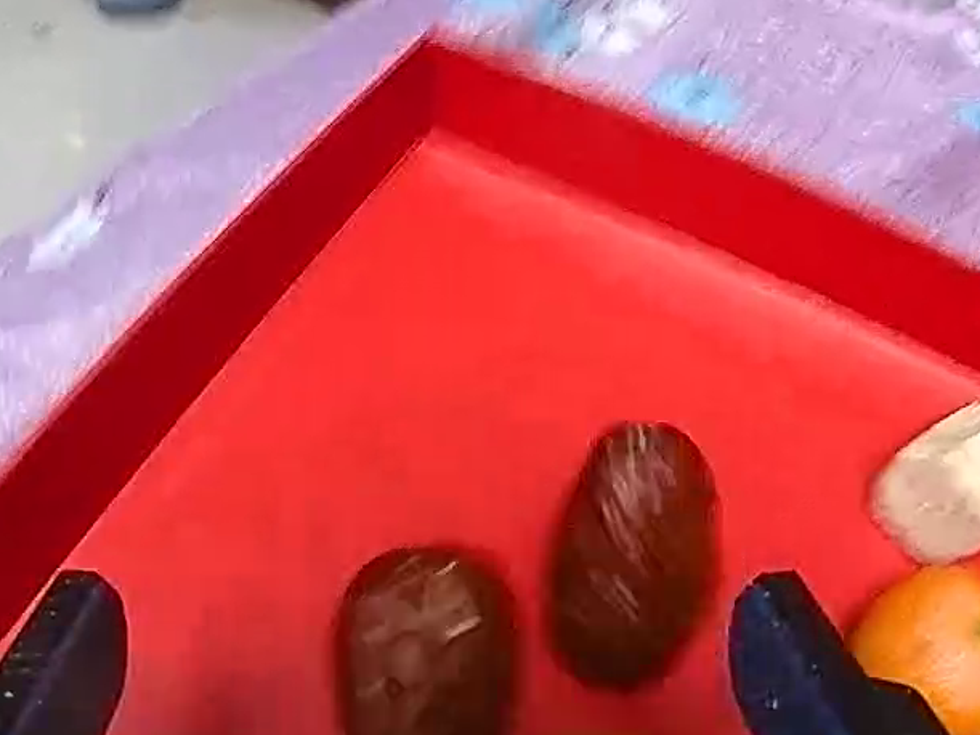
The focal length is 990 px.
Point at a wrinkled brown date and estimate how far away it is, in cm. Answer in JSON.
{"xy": [634, 568], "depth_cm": 15.6}
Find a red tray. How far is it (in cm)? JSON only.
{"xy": [491, 263], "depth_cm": 23.4}
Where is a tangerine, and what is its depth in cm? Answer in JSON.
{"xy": [945, 633], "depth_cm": 15.0}
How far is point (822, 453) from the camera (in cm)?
20.8
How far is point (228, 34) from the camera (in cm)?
157.2
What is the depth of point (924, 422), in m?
0.216
